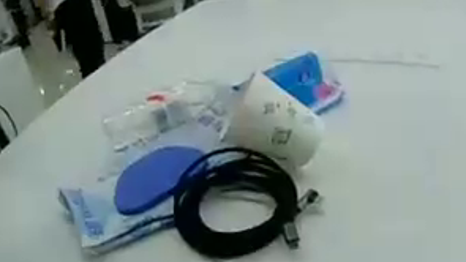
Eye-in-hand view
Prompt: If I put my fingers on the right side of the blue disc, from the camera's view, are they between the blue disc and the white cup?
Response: Yes

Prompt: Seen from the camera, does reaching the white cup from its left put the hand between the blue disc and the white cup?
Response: Yes

